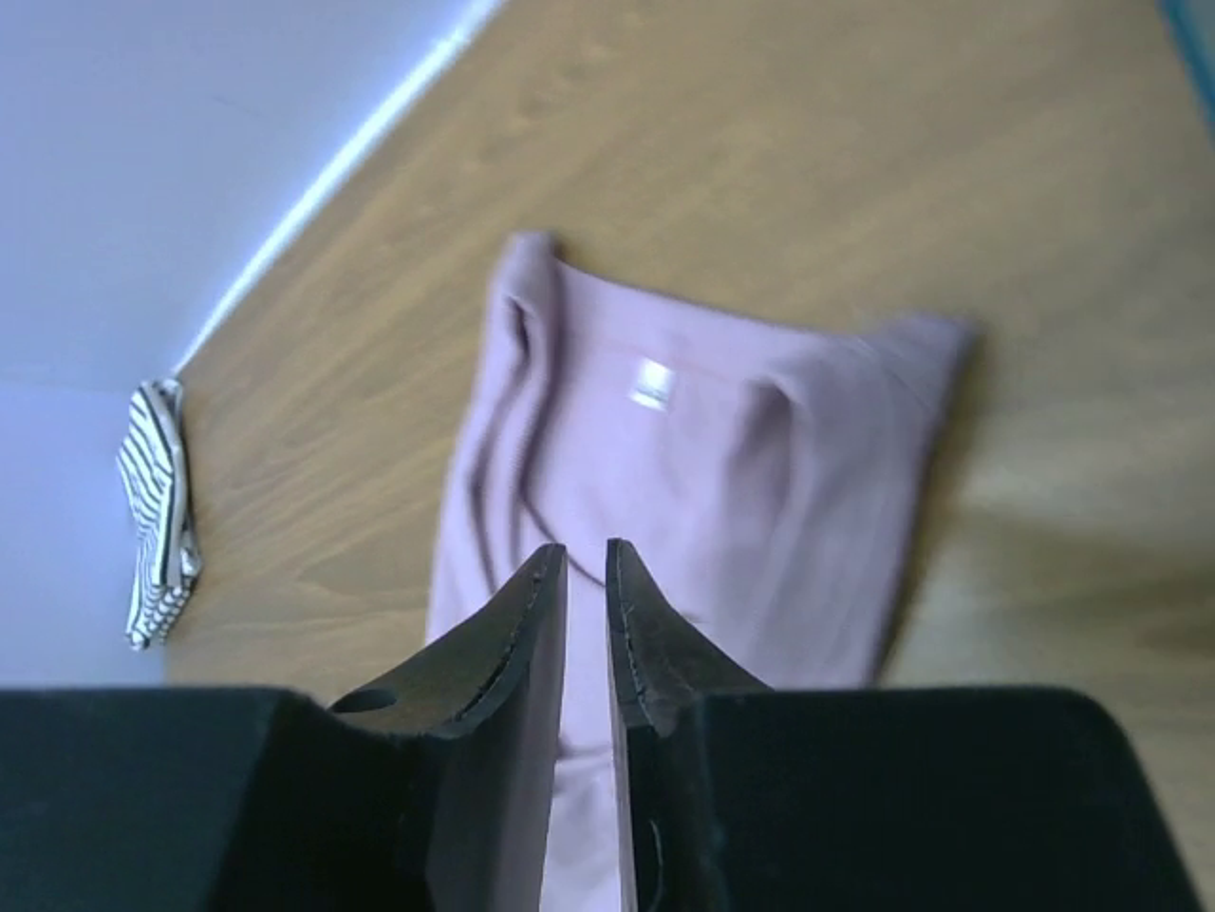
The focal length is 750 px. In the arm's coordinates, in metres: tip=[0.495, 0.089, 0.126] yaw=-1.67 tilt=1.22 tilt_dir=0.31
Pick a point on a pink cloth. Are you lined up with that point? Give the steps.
Pink cloth: at (752, 451)
Where the gripper would land if it went straight down: (848, 563)
Gap right in the picture ≈ -0.030 m
Gap up in the picture ≈ 0.036 m
Picture right, in the arm's axes = (cos(yaw), sin(yaw)) = (cos(-1.67), sin(-1.67)) = (-0.099, -0.995)
Picture up, in the arm's axes = (-sin(yaw), cos(yaw)) = (0.995, -0.099)
Move = gap right × picture right + gap up × picture up = -0.030 × (-0.099, -0.995) + 0.036 × (0.995, -0.099) = (0.039, 0.026) m
Goal = tip + move = (0.495, 0.089) + (0.039, 0.026) = (0.534, 0.115) m
Length of the move = √(0.039² + 0.026²) = 0.047 m
Lined up (within 0.02 m)? 0.047 ≥ 0.02, so no
